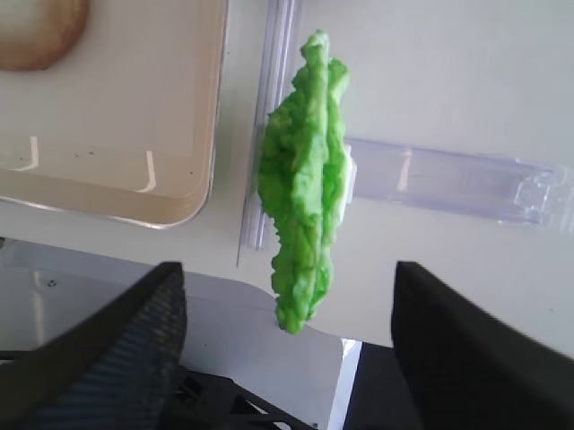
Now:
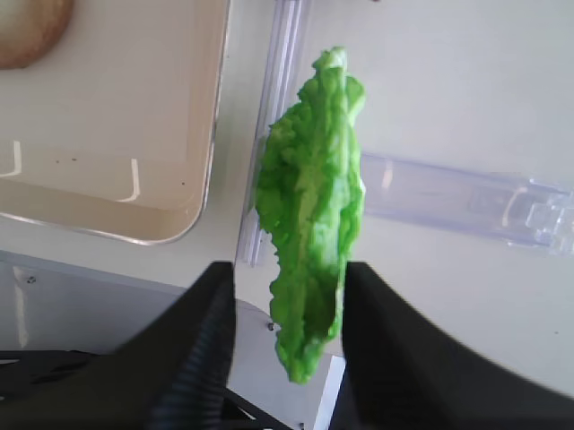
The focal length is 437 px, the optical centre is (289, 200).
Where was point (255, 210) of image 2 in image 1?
[257, 194]
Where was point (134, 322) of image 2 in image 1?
hidden
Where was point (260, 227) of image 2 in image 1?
[263, 212]
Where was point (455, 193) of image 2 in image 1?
[445, 174]
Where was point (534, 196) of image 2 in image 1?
[521, 175]
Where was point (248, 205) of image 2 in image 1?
[250, 190]
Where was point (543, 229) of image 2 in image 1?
[531, 207]
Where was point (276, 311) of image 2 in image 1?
[277, 282]
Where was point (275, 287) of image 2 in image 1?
[276, 261]
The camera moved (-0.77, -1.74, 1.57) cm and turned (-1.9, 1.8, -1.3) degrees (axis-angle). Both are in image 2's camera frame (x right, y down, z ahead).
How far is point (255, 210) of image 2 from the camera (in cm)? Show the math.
In image 1: (257, 194)
Lens distortion: small
Corrected for the turn = (257, 194) rotated by (1.9, -1.8, 1.3) degrees = (243, 179)
Disparity in y = 179 - 210 = -31 px
Pixels from centre = 179 - 200 = -21 px
Depth = (focal length * move down - pixels from centre * move ahead) / disparity = (437 * (-1.74) - (-21) * 1.57) / (-31) = (-760.38 - (-32.97)) / (-31) = -727.41 / (-31) = 23.5 cm
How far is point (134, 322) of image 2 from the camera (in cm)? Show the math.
In image 1: hidden, so can't triangulate
Estimated depth: about 54.6 cm
